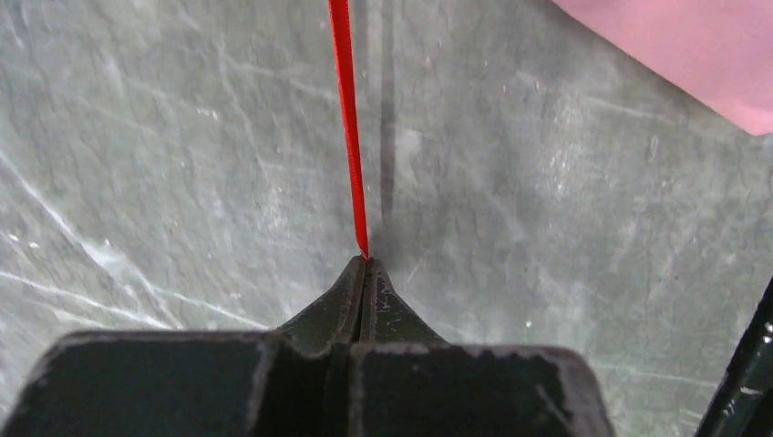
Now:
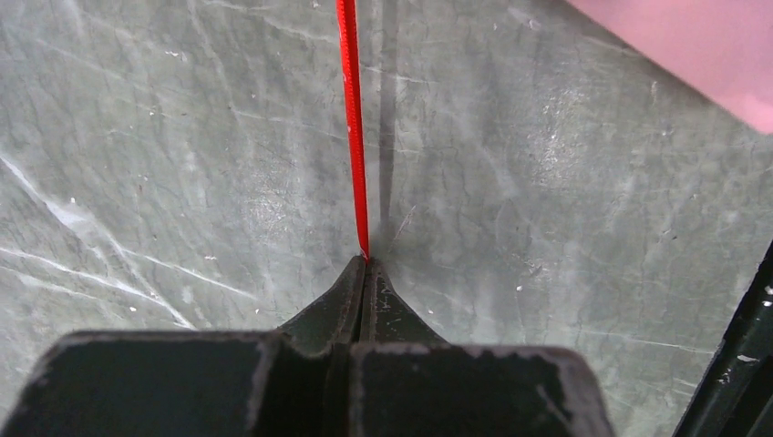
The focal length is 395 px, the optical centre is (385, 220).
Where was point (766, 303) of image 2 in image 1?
[766, 339]
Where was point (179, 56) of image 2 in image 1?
[209, 114]
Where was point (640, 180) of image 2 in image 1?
[642, 225]
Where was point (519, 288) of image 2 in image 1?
[528, 324]
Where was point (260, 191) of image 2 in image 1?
[283, 235]
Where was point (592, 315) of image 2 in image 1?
[599, 349]
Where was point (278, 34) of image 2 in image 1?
[302, 94]
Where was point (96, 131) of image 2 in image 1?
[130, 180]
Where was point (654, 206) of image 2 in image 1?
[656, 249]
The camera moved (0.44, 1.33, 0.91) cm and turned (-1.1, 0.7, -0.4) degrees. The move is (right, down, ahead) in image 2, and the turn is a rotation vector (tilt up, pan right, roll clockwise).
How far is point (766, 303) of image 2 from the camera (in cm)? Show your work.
Same point in image 1: (766, 339)
Lens distortion: small
With the camera's turn undone = (766, 339) rotated by (1.1, -0.7, 0.4) degrees = (754, 332)
Parallax in y = 332 - 303 = 29 px
Pixels from centre = 332 - 220 = 112 px
Depth = (focal length * move down - pixels from centre * move ahead) / parallax = (395 * 1.33 - 112 * 0.91) / 29 = (525.35 - 101.92) / 29 = 423.43 / 29 = 14.6 cm
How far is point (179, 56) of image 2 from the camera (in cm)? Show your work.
Same point in image 1: (209, 114)
Lens distortion: small
With the camera's turn undone = (209, 114) rotated by (1.1, -0.7, 0.4) degrees = (203, 104)
Parallax in y = 104 - 56 = 48 px
Pixels from centre = 104 - 220 = -116 px
Depth = (focal length * move down - pixels from centre * move ahead) / parallax = (395 * 1.33 - (-116) * 0.91) / 48 = (525.35 - (-105.56)) / 48 = 630.91 / 48 = 13.1 cm
